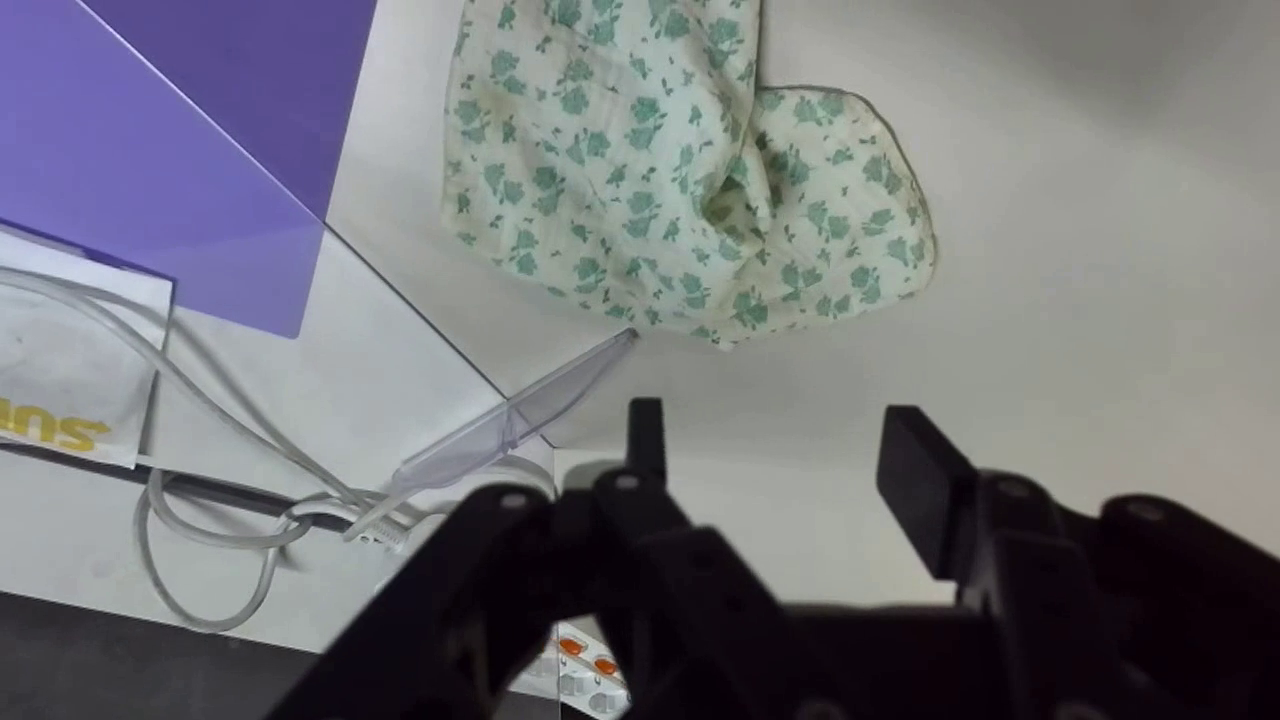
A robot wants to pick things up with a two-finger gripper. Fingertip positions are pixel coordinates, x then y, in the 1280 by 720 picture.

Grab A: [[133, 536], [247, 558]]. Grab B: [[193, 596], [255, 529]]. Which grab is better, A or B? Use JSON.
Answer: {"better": "B", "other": "slips"}

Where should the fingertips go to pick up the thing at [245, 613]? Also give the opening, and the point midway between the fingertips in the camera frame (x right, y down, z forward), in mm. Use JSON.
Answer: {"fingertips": [[182, 589], [225, 520]], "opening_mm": 82, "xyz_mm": [-307, 134, 510]}

